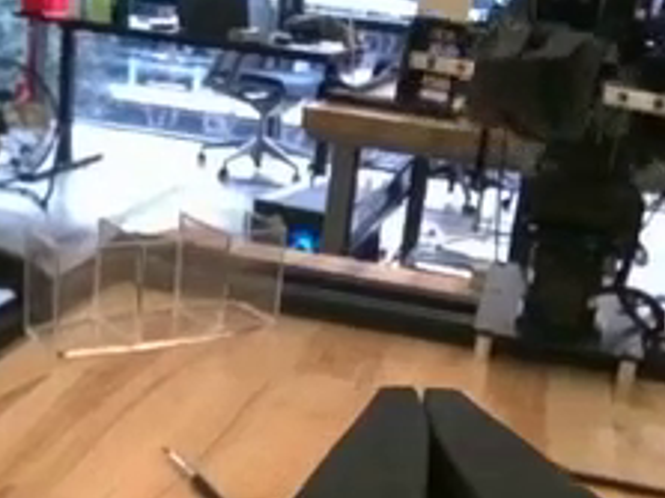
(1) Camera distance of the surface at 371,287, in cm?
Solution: Approx. 80.9cm.
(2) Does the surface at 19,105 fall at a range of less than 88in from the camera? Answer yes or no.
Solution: No.
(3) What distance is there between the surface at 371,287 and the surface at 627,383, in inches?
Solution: Approx. 8.8in.
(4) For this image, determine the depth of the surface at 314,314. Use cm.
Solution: Approx. 77.3cm.
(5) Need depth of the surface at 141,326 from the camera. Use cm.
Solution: Approx. 68.4cm.
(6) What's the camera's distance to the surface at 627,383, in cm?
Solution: Approx. 69.5cm.
